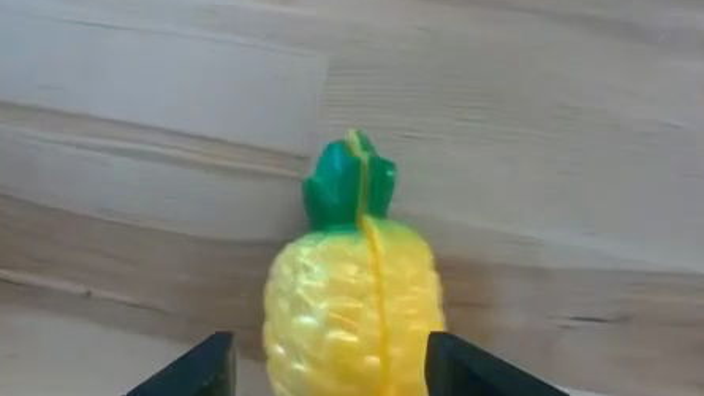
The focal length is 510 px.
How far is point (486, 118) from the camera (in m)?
0.16
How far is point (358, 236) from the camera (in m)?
0.13
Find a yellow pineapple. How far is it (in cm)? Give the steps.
Pixel: (355, 323)
Opposite edges: (266, 281), (440, 281)
Size in pixels = 440 - 266 = 174 px
Real size: about 4.5 cm
Distance from the camera = focal length * real size / size in pixels = 510 * 4.5 / 174 = 13.2 cm
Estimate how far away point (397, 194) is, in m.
0.16
